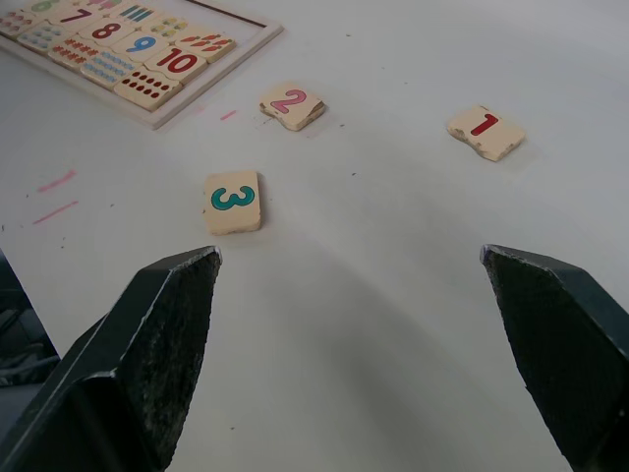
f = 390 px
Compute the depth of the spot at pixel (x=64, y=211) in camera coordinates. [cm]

roughly 19.7 cm

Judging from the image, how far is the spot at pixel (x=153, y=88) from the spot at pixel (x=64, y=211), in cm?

roughly 9.8 cm

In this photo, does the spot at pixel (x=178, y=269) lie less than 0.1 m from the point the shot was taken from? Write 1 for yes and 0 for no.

1

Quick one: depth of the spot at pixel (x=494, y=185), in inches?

roughly 7.8 in

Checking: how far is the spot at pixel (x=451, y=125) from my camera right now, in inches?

roughly 8.6 in

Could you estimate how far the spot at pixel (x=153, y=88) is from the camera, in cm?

roughly 24.4 cm

